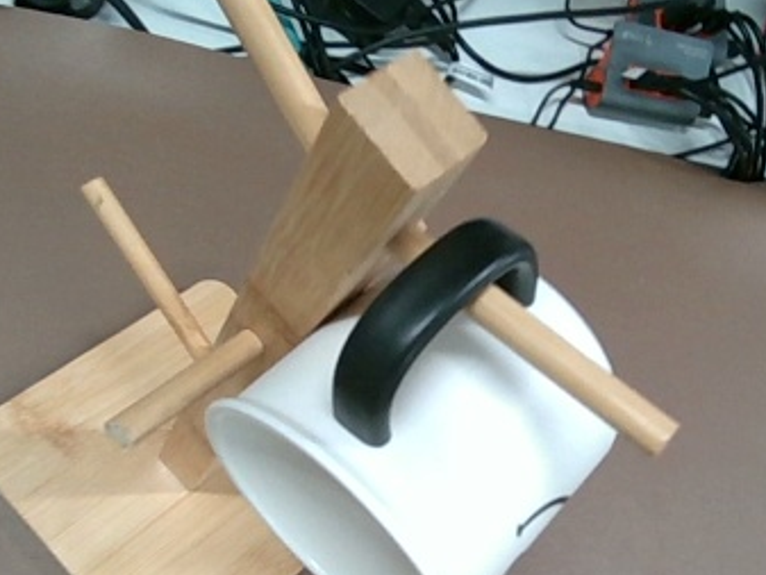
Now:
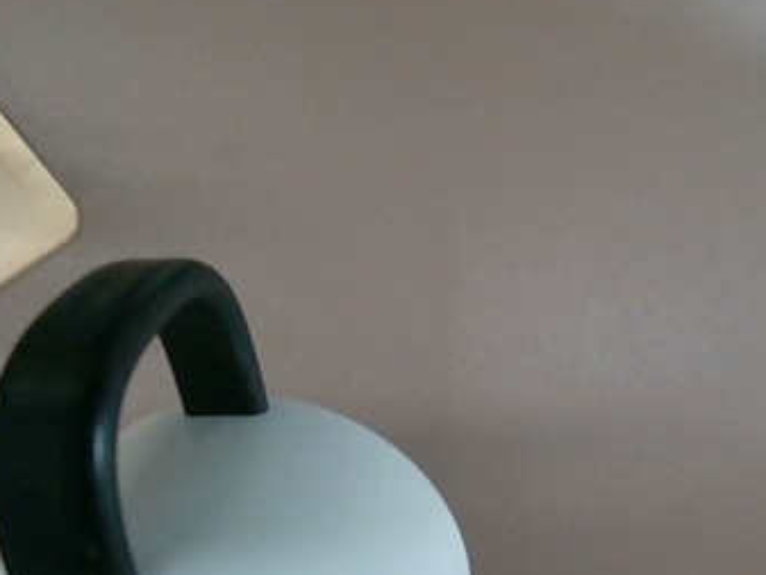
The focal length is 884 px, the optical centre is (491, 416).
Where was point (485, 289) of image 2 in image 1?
[687, 518]
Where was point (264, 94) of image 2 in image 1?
hidden
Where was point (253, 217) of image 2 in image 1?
hidden
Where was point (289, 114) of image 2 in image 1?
hidden
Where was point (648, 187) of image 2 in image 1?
out of view
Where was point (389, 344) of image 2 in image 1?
[622, 571]
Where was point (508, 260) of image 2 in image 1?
[700, 491]
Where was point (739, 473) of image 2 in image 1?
out of view
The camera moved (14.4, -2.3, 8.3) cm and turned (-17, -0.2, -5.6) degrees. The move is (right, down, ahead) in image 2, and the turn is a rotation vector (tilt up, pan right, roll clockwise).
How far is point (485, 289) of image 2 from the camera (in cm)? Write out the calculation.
In image 1: (687, 518)
Lens distortion: small
Corrected for the turn = (687, 518) rotated by (17, 0.2, 5.6) degrees = (694, 273)
Parallax in x = 694 - 485 = 209 px
Pixels from centre = 694 - 491 = 203 px
Depth = (focal length · move right - pixels from centre · move ahead) / parallax = (884 · 14.4 - 203 · 8.3) / 209 = (12729.6 - 1684.9) / 209 = 11044.7 / 209 = 52.8 cm
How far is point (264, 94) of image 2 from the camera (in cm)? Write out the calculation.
In image 1: hidden, so can't triangulate
Depth ≈ 46.4 cm
